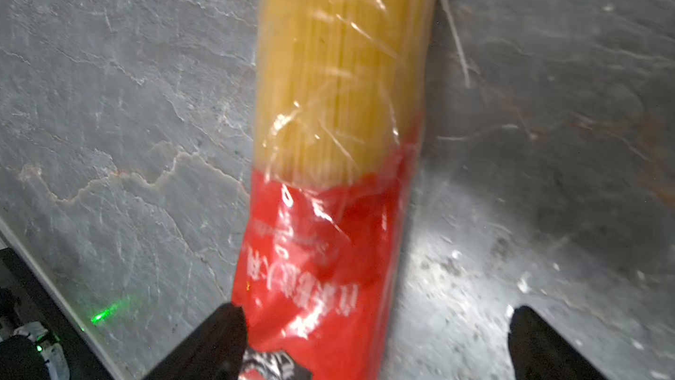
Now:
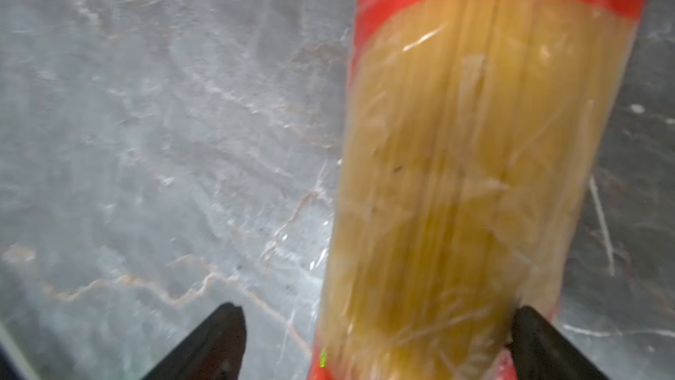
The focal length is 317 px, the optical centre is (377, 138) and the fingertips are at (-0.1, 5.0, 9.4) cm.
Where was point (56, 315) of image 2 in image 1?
[62, 218]
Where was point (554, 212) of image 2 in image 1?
[409, 16]
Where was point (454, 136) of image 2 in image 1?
out of view
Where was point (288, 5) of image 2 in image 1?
out of view
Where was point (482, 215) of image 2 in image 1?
[349, 12]
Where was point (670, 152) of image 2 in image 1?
out of view
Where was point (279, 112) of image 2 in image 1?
[221, 3]
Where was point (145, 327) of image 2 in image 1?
[131, 212]
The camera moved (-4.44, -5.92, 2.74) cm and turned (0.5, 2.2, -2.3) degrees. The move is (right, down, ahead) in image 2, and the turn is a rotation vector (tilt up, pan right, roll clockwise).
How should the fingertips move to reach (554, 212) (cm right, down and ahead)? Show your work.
Match in image 1: (409, 16)
Lens distortion: small
With the camera's turn undone = (409, 16) rotated by (-0.5, -2.2, 2.3) degrees = (401, 21)
Disparity in y = 21 - 212 = -191 px
Pixels from centre = 21 - 138 = -117 px
Depth = (focal length * move down - pixels from centre * move ahead) / disparity = (317 * (-5.92) - (-117) * 2.74) / (-191) = (-1876.64 - (-320.58)) / (-191) = -1556.06 / (-191) = 8.1 cm
Right of the camera = (x - centre x) * depth / focal length = (554 - 377) * 8.1 / 317 = 4.5 cm
Down from the camera = (y - centre y) * depth / focal length = (212 - 138) * 8.1 / 317 = 1.9 cm
Offset = (right, down, depth) - fingertips = (4.5, 1.9, 8.1) - (-0.1, 5.0, 9.4) = (4.6, -3.1, -1.3) cm
Would closing now pinch that exact spot? no
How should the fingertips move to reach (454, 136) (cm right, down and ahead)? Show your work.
Match in image 1: out of view, so can't triangulate
Depth ~ 8.2 cm
Right of the camera = (x - centre x) * depth / focal length = (454 - 377) * 8.2 / 317 = 2.0 cm
Down from the camera = (y - centre y) * depth / focal length = (136 - 138) * 8.2 / 317 = -0.1 cm
Offset = (right, down, depth) - fingertips = (2.0, -0.1, 8.2) - (-0.1, 5.0, 9.4) = (2.1, -5.1, -1.2) cm
Would closing now pinch that exact spot? no
